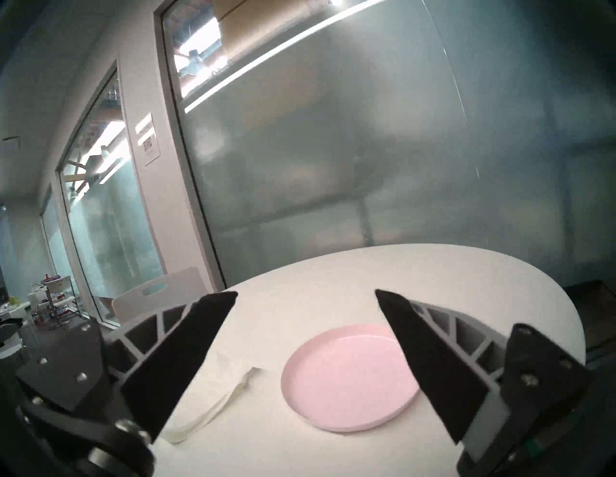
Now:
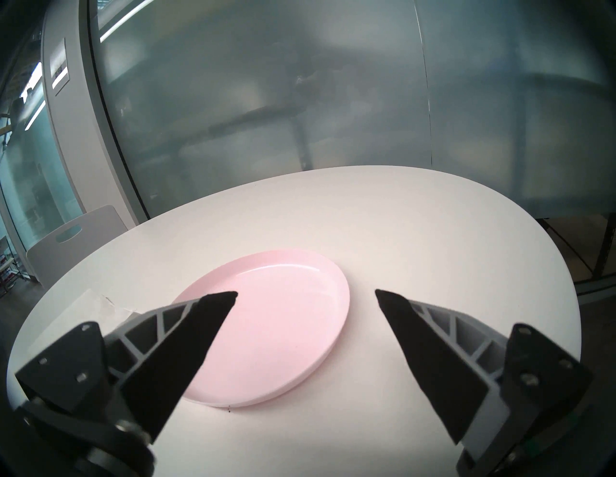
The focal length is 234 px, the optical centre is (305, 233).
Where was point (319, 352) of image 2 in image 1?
[400, 396]
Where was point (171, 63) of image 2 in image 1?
[253, 153]
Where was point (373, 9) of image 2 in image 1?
[422, 102]
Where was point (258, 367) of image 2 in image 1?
[357, 406]
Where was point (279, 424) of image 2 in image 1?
[376, 440]
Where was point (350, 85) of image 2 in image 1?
[405, 169]
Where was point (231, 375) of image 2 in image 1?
[338, 411]
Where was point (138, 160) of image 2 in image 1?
[220, 229]
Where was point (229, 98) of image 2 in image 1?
[301, 183]
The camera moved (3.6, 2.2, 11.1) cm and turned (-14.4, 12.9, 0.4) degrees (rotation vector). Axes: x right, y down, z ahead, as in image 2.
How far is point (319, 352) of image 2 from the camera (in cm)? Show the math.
In image 1: (400, 396)
Lens distortion: too large to triangulate
Depth ~ 17.3 cm
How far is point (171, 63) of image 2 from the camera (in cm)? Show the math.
In image 1: (253, 153)
Lens distortion: too large to triangulate
Depth ~ 79.5 cm
